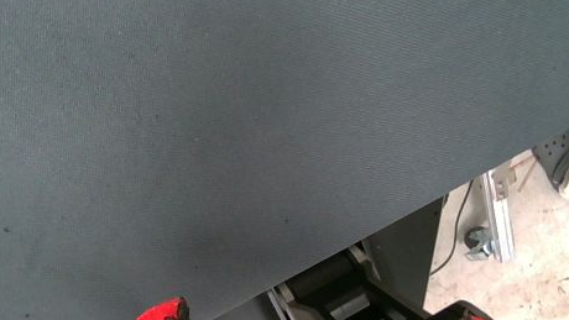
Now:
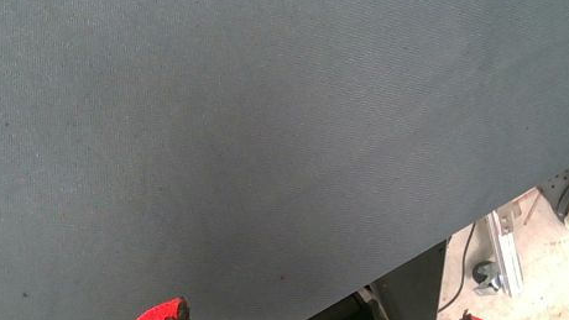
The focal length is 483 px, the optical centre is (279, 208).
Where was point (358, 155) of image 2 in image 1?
[373, 89]
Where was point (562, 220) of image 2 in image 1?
[556, 188]
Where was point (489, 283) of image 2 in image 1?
[480, 248]
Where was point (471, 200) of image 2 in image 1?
[490, 145]
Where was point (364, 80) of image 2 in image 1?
[384, 5]
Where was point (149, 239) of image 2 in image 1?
[143, 172]
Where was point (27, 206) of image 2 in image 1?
[7, 131]
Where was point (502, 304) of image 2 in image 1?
[492, 270]
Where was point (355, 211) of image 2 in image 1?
[367, 152]
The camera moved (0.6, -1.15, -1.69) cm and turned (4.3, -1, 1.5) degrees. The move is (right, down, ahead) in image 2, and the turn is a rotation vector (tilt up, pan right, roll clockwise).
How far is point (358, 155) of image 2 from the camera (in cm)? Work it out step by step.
Match in image 1: (373, 89)
Lens distortion: small
Without the rotation = (373, 89) rotated by (-4.3, 1, -1.5) degrees = (378, 124)
Parallax in y = 124 - 155 = -31 px
Pixels from centre = 124 - 208 = -84 px
Depth = (focal length × move down - pixels from centre × move ahead) / parallax = (483 × (-1.15) - (-84) × (-1.69)) / (-31) = (-555.45 - 141.96) / (-31) = -697.41 / (-31) = 22.5 cm
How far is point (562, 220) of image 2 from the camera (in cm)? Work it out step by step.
Match in image 1: (556, 188)
Lens distortion: small
Without the rotation = (556, 188) rotated by (-4.3, 1, -1.5) degrees = (567, 217)
Parallax in x = 567 - 562 = 5 px, too small to triangulate
Depth by eye ≈ 134.8 cm
